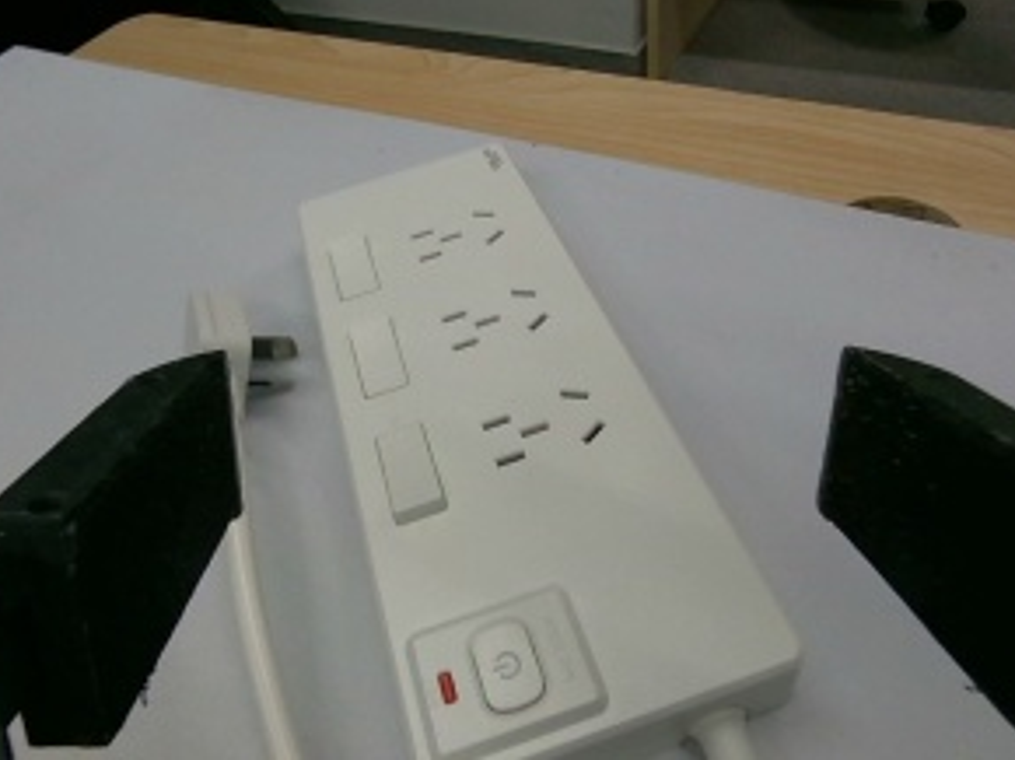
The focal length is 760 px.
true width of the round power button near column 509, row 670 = 1.3 cm
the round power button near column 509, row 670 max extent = 1.8 cm
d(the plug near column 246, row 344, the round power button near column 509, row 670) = 13.0 cm
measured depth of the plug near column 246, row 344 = 24.0 cm
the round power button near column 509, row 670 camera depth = 16.4 cm
